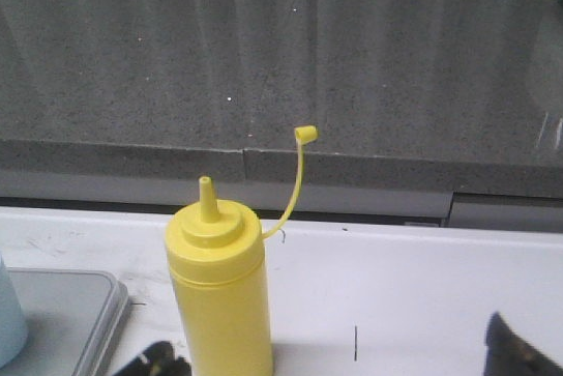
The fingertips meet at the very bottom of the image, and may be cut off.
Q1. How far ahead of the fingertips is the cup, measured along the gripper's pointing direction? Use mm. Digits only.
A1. 228

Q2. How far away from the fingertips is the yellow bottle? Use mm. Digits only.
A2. 198

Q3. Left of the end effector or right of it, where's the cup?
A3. left

